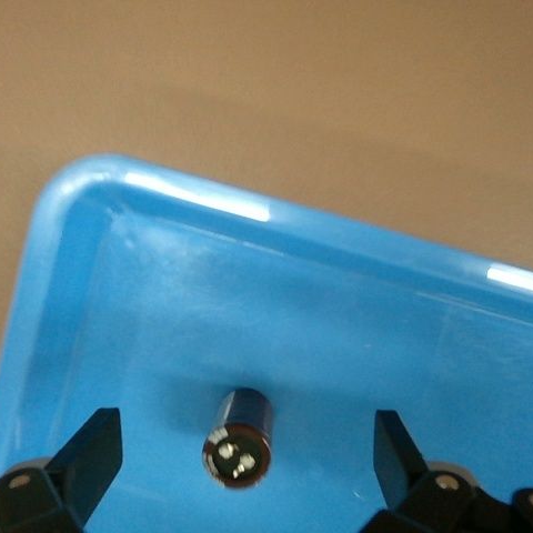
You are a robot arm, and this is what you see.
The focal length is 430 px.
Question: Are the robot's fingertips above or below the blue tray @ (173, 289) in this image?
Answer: In the image, the robot's fingertips are below the blue tray @ (173, 289).

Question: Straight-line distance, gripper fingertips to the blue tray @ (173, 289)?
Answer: Close to 3.6 in.

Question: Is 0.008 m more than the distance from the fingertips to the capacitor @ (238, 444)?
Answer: Nope.

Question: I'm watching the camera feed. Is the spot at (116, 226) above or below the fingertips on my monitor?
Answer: In the picture, the spot at (116, 226) is above the fingertips.

